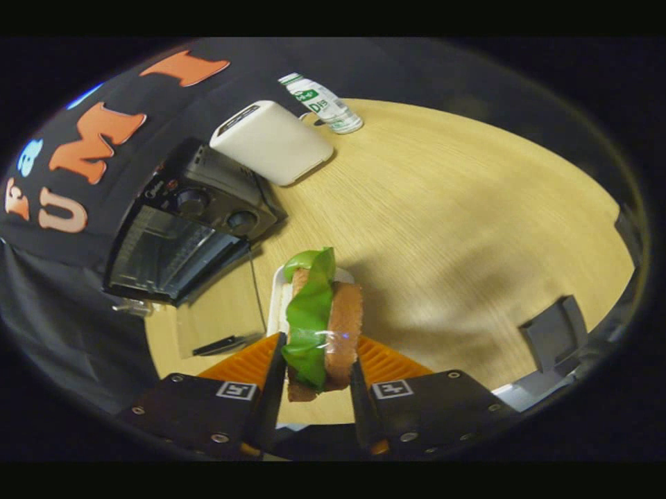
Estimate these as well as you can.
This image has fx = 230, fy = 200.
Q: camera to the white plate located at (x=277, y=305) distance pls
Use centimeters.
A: 20.6 cm
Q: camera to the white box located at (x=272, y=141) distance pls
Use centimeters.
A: 26.1 cm
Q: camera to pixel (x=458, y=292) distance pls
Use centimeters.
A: 18.1 cm
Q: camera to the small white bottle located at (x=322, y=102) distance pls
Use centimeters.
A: 28.2 cm
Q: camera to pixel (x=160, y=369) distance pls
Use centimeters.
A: 41.5 cm
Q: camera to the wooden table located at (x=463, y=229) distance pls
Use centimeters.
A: 19.8 cm
